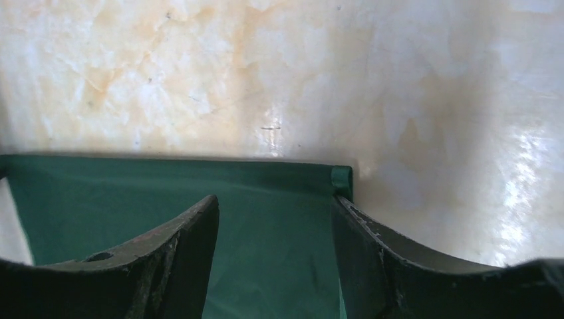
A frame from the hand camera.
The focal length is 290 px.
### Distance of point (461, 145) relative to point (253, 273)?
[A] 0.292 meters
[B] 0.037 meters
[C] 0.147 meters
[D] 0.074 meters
C

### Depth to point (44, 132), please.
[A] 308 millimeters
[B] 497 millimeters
A

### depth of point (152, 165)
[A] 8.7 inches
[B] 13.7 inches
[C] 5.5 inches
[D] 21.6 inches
A

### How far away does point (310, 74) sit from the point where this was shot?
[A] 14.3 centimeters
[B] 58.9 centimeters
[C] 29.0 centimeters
A

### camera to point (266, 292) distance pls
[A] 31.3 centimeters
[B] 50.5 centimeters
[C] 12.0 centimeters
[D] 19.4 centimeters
D

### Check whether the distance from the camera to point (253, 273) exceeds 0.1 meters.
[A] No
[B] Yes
B

